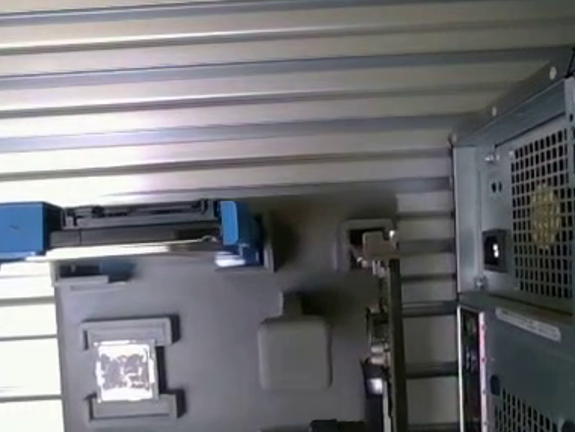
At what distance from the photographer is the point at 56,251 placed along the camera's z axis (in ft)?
0.739

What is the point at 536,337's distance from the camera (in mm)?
250

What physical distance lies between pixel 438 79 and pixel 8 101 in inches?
10.77

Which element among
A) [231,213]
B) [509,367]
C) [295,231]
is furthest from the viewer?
[295,231]

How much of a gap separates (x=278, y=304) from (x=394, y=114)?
0.141 metres

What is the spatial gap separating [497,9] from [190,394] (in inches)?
12.21

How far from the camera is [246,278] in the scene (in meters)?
0.370

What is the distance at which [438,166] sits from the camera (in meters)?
0.380

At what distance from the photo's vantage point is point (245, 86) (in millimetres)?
384

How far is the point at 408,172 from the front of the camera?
380 mm

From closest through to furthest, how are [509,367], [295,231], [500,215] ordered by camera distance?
[509,367], [500,215], [295,231]

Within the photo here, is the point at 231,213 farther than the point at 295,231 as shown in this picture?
No

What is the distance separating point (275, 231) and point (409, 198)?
0.088 m

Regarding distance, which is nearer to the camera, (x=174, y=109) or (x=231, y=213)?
(x=231, y=213)

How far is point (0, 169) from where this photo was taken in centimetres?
38.3

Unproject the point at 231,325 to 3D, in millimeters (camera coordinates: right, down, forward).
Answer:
(-35, 68, 368)

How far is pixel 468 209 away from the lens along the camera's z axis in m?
0.369

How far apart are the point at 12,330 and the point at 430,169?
285 mm

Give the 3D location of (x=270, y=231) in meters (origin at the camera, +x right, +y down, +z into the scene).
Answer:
(-0.009, 0.009, 0.337)

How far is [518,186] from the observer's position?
12.13 inches

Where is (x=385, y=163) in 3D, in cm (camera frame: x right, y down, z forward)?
(6.2, -3.3, 38.0)

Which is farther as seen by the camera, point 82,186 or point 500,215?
point 82,186

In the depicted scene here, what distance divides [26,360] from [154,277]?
0.100 meters
